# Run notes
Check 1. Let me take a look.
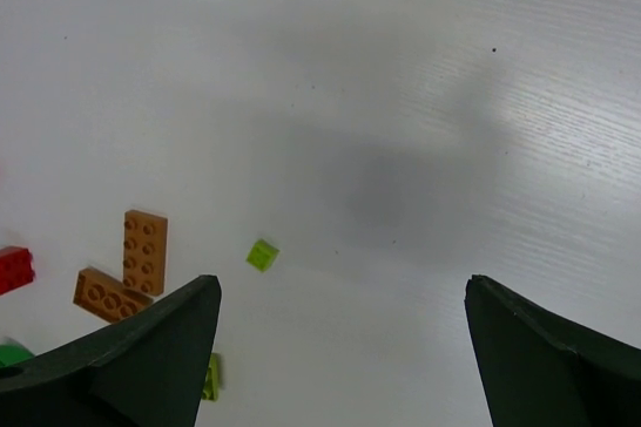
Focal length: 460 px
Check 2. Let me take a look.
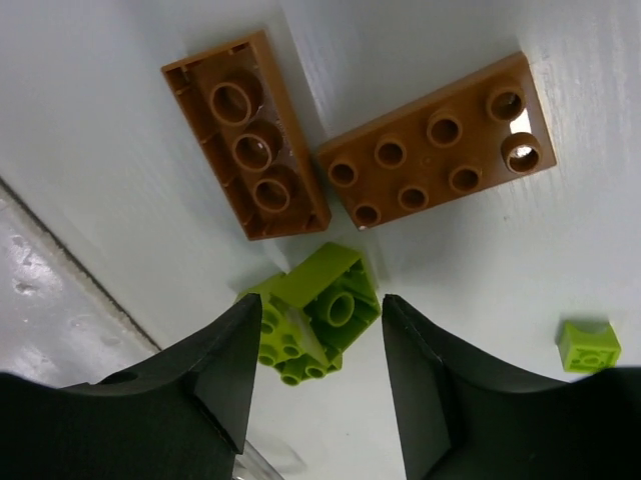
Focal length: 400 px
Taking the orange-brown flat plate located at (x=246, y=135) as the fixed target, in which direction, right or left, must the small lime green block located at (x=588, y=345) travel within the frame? left
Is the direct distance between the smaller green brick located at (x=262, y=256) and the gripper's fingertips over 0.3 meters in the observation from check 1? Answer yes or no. no
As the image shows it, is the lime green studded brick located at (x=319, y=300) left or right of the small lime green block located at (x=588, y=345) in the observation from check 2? left
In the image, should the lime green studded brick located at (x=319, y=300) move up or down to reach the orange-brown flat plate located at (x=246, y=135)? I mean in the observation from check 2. up
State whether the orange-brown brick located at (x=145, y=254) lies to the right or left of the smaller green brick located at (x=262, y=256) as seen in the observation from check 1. left
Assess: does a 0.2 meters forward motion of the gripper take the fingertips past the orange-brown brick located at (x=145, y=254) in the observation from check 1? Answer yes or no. yes
